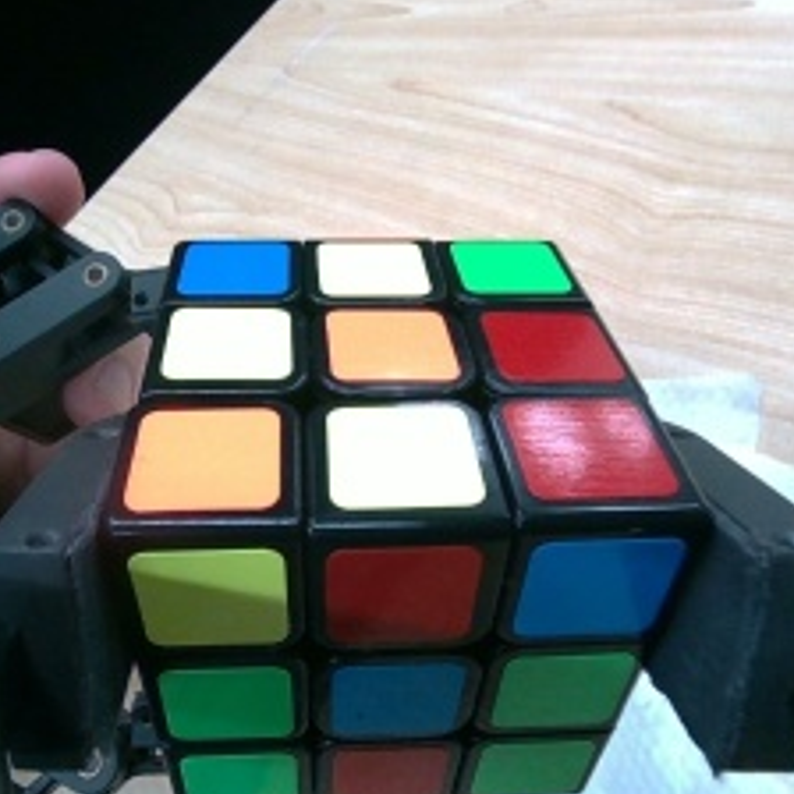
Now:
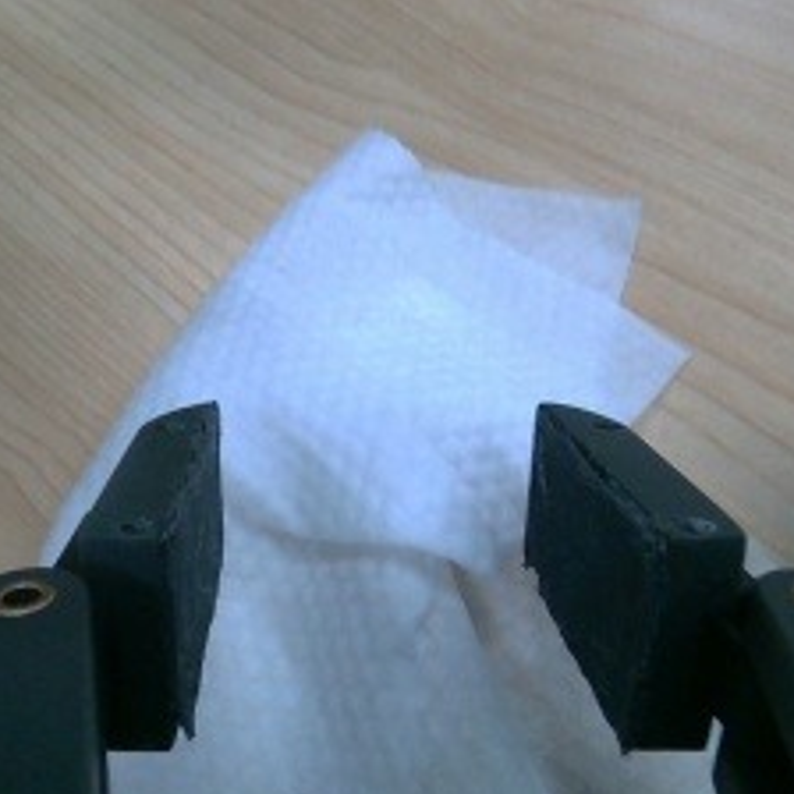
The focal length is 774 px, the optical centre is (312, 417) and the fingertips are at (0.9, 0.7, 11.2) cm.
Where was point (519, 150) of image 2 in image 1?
[658, 348]
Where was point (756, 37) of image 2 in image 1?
out of view
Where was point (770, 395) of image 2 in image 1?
out of view
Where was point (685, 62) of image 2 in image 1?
[768, 244]
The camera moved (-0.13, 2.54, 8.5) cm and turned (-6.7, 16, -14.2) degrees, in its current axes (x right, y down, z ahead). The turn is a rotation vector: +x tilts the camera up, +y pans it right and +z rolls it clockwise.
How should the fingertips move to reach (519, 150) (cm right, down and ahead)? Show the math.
Match in image 1: (658, 348)
Lens distortion: small
Corrected for the turn = (658, 348) rotated by (6.7, -16, 14.2) degrees = (442, 321)
Shift in y = 321 - 150 = 171 px
Pixels from centre = 321 - 417 = -96 px
Depth = (focal length × move down - pixels from centre × move ahead) / shift = (774 × 2.54 - (-96) × 8.5) / 171 = (1965.96 - (-816)) / 171 = 2781.96 / 171 = 16.3 cm
Right of the camera = (x - centre x) × depth / focal length = (519 - 312) × 16.3 / 774 = 4.4 cm
Down from the camera = (y - centre y) × depth / focal length = (150 - 417) × 16.3 / 774 = -5.6 cm
Offset = (right, down, depth) - fingertips = (4.4, -5.6, 16.3) - (0.9, 0.7, 11.2) = (3.5, -6.3, 5.1) cm
Would closing now pinch that exact spot? no
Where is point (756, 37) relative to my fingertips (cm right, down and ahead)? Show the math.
Match in image 1: out of view, so can't triangulate
Estimated depth ≈ 17.2 cm
Right of the camera ≈ 10.0 cm
Down from the camera ≈ -8.6 cm
Offset = (right, down, depth) - fingertips = (10.0, -8.6, 17.2) - (0.9, 0.7, 11.2) = (9.1, -9.3, 6.0) cm
Would closing now pinch that exact spot? no
